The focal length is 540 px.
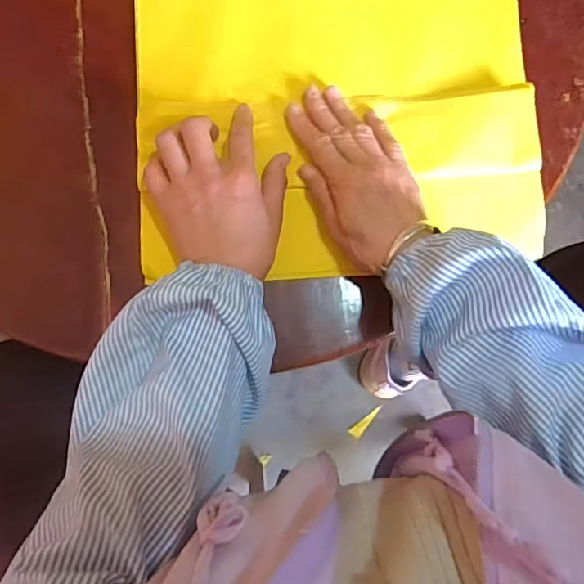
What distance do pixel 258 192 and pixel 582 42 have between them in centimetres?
35.9

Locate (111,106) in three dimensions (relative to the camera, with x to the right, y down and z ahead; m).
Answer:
(-0.159, -0.165, 0.469)

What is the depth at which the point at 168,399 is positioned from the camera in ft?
1.167

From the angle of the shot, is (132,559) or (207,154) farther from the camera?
(207,154)

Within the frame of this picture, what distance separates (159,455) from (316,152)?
0.865ft

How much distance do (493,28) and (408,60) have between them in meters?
0.090

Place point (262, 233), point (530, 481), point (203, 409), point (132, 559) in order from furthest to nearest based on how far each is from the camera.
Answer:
point (262, 233), point (203, 409), point (132, 559), point (530, 481)

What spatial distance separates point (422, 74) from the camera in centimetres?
48.5

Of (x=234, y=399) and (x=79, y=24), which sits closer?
(x=234, y=399)

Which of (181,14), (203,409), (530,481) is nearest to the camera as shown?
(530,481)

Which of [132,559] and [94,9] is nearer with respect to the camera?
[132,559]

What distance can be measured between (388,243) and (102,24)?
1.088 feet

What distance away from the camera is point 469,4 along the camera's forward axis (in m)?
0.485

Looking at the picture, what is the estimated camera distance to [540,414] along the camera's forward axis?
0.331m

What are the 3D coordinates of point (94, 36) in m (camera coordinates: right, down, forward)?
(-0.180, -0.235, 0.481)

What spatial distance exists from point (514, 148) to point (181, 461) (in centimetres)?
38.4

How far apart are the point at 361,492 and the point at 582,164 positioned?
927 mm

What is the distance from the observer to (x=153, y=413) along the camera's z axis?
1.150ft

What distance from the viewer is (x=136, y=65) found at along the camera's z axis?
47.6 cm

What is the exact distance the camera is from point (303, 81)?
18.81 inches

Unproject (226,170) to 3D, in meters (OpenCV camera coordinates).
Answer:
(-0.049, -0.095, 0.410)

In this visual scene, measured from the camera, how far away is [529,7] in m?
0.503

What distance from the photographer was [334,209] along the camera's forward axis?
441 millimetres
